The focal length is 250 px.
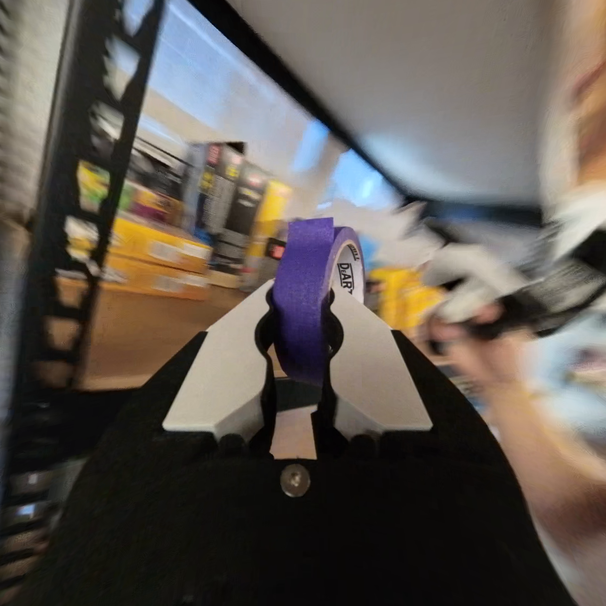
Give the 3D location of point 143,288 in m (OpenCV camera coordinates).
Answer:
(-0.227, -0.020, 0.362)

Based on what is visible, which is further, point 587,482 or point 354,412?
point 587,482

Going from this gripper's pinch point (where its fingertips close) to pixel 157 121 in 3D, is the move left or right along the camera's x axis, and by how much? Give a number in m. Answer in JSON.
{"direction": "left", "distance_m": 0.351}

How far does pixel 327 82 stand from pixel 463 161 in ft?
1.654

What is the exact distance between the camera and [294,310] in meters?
0.114

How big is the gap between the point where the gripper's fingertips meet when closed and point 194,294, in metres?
0.317

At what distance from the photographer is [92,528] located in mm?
47

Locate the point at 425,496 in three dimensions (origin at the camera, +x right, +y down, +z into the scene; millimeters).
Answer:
(23, 36, 48)

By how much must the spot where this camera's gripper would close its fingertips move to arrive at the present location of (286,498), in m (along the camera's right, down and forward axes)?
(-0.003, 0.051, -0.105)

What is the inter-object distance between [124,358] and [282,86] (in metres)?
0.851

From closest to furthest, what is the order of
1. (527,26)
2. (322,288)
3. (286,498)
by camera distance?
(286,498)
(322,288)
(527,26)

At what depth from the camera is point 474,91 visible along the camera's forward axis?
0.560 metres

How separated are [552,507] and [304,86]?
103.7 cm

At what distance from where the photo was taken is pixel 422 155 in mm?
903

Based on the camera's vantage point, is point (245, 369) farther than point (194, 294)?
No

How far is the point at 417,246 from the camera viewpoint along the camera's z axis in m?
0.784

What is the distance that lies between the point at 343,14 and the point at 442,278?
61.2 cm

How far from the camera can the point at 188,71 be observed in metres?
0.610

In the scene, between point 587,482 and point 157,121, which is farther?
point 157,121

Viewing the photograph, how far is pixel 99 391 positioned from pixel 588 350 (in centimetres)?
326.2

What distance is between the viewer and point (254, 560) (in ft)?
0.133

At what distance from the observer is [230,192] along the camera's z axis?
1.554 ft

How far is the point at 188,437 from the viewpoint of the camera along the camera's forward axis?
0.062 meters

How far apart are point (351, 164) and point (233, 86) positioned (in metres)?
0.526

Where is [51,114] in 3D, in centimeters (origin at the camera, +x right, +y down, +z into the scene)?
(-11.9, -8.9, 12.0)

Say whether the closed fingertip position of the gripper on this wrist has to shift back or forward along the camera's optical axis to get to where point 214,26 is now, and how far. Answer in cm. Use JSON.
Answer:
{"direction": "forward", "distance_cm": 44.9}

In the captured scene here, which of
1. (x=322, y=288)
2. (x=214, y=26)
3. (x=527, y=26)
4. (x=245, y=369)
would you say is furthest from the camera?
(x=214, y=26)
